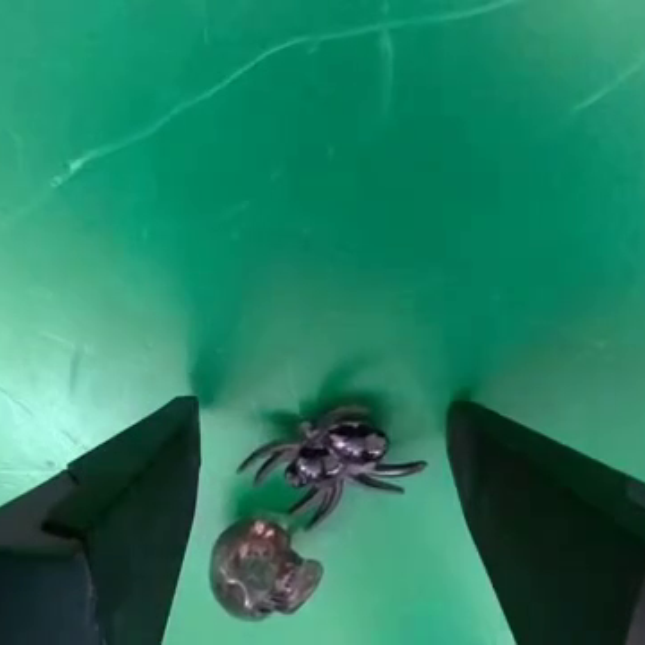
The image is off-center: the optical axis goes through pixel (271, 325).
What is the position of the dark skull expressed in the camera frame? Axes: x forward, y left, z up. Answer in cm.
(10.8, 0.2, -4.5)
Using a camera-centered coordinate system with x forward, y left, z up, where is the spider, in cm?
(10.5, -1.0, -2.4)
